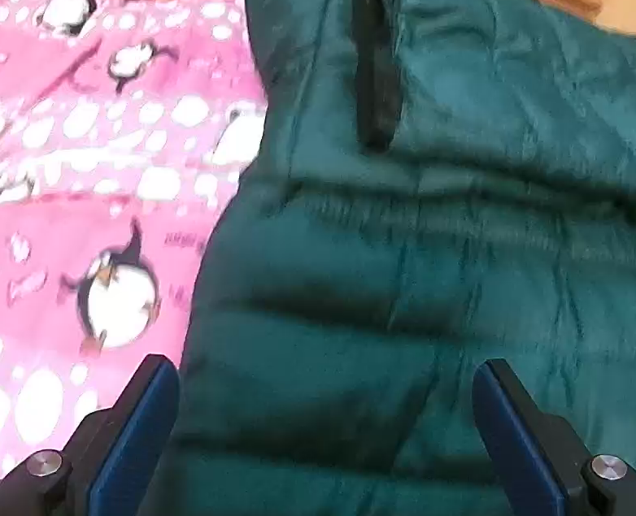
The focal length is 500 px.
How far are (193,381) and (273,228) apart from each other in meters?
0.059

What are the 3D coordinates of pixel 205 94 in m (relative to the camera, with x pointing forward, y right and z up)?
(0.247, -0.059, 0.084)

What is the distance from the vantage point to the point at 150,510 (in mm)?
113

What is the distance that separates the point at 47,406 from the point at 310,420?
92 millimetres

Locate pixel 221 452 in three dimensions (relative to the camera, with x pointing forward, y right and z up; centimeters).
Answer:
(12.6, -2.6, -5.2)

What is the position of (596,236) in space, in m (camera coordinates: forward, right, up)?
(0.188, 0.117, 0.008)

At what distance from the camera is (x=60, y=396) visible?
0.152 meters

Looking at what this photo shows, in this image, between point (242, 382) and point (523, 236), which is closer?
point (242, 382)

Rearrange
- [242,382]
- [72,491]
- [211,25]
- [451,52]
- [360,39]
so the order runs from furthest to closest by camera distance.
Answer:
[211,25] → [360,39] → [451,52] → [242,382] → [72,491]

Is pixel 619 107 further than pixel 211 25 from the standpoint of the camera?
No

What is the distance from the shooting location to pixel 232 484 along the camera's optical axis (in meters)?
0.121

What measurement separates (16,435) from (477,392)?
0.147m

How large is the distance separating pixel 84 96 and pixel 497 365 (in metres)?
0.248

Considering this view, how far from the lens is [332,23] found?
0.215 metres

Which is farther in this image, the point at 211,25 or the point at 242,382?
the point at 211,25

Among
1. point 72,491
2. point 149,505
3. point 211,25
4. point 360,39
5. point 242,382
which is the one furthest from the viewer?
point 211,25

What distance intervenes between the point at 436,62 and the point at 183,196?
116 mm

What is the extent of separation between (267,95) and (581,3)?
270mm

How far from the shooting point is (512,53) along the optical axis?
19.3cm

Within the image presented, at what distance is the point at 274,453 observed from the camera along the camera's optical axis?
0.128 metres

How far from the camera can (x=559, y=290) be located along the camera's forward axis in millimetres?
170

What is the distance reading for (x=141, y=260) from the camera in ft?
0.619

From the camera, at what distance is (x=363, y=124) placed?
18.0 centimetres
